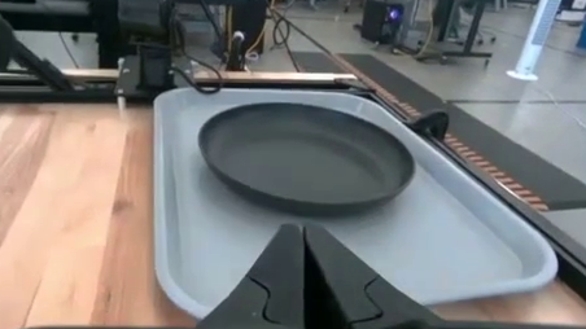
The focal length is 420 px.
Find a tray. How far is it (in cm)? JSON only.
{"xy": [445, 241], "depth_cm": 37.6}
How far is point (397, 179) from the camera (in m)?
0.454
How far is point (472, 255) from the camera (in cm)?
35.9
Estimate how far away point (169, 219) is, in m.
0.367
